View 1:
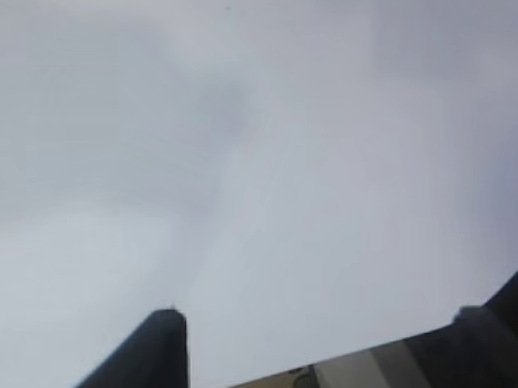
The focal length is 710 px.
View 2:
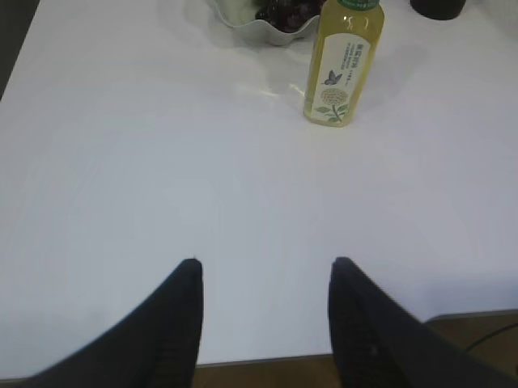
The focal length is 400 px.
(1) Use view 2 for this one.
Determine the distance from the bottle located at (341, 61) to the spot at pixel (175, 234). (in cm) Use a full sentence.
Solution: The vector from the bottle located at (341, 61) to the spot at pixel (175, 234) has a length of 23.0 cm.
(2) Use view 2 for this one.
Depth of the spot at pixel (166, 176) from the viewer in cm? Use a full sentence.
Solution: Relative to the camera, the spot at pixel (166, 176) sits at a depth of 41.6 cm.
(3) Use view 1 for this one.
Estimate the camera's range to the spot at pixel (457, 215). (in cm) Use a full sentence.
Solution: Looking through the camera, the spot at pixel (457, 215) is about 24.6 cm away.
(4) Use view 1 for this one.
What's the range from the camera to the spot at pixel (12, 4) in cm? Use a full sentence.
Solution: Measured from the camera, the spot at pixel (12, 4) is 22.5 cm away.
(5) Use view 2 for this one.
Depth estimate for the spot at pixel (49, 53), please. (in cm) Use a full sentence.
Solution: The picture puts the spot at pixel (49, 53) at a depth of 51.3 cm.
